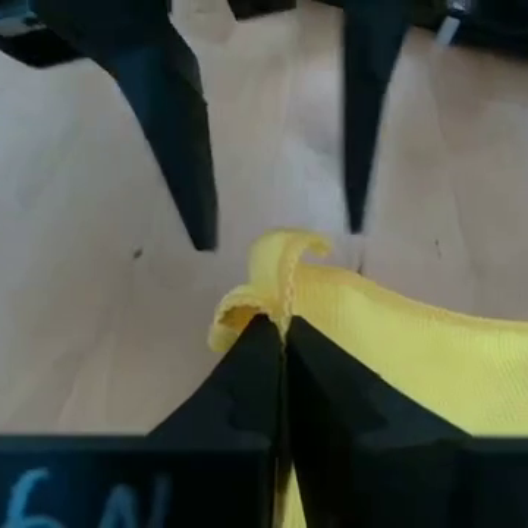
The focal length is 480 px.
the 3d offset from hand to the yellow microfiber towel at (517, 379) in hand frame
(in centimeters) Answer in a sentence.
Getting the fingertips onto the yellow microfiber towel requires moving 8.5 cm right, 3.8 cm down and 4.3 cm forward.
